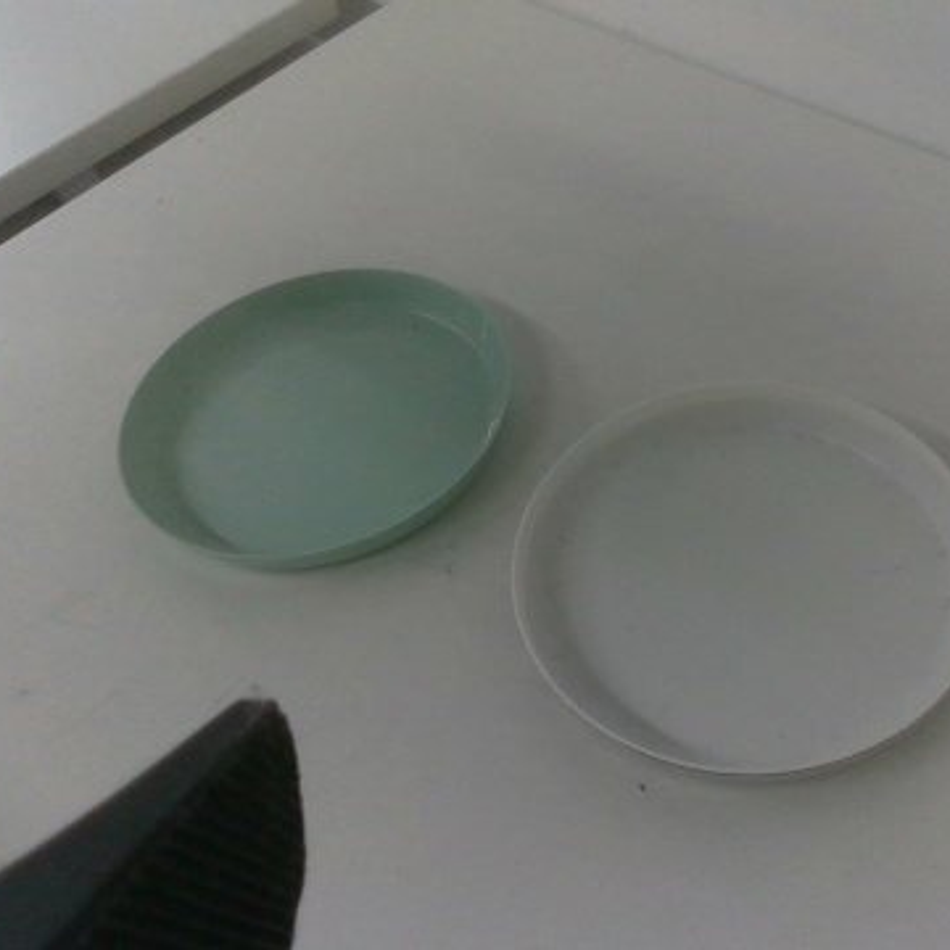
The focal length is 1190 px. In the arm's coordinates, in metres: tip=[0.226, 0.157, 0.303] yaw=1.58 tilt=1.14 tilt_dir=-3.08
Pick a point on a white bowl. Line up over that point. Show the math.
White bowl: at (753, 573)
Where the gripper would land: below the image
Gap right in the image ≈ 0.027 m
Gap up in the image ≈ 0.261 m
Image right, in the arm's axes = (cos(yaw), sin(yaw)) = (cos(1.58), sin(1.58)) = (-0.009, 1.000)
Image up, in the arm's axes = (-sin(yaw), cos(yaw)) = (-1.000, -0.009)
Move = gap right × image right + gap up × image up = 0.027 × (-0.009, 1.000) + 0.261 × (-1.000, -0.009) = (-0.261, 0.025) m
Goal = tip + move = (0.226, 0.157) + (-0.261, 0.025) = (-0.035, 0.182) m
Distance to move = √((-0.261)² + 0.025²) = 0.262 m
Lined up to begin with (within 0.02 m)? 0.262 ≥ 0.02, so no
